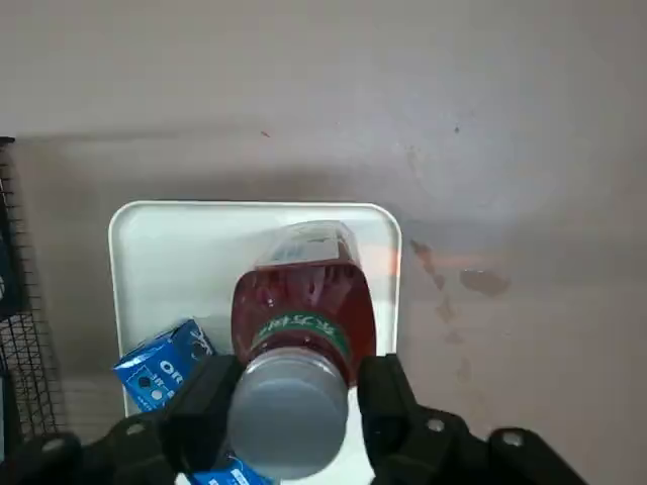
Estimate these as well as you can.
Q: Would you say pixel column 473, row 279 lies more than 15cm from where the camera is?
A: yes
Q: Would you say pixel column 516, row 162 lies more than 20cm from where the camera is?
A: yes
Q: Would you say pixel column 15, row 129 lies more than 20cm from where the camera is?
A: yes
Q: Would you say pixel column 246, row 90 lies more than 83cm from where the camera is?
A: no
